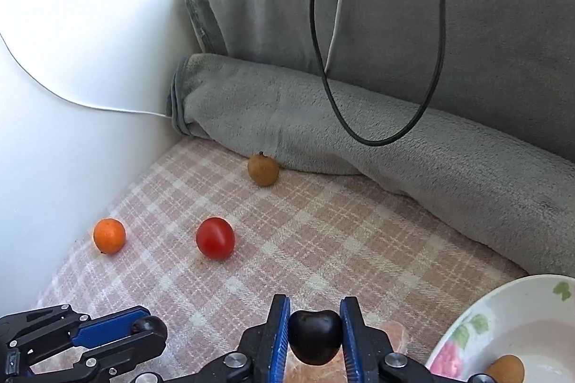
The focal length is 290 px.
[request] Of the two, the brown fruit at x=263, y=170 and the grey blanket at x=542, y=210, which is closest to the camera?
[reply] The closer one is the grey blanket.
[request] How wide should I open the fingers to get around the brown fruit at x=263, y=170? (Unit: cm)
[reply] Probably around 3.2 cm.
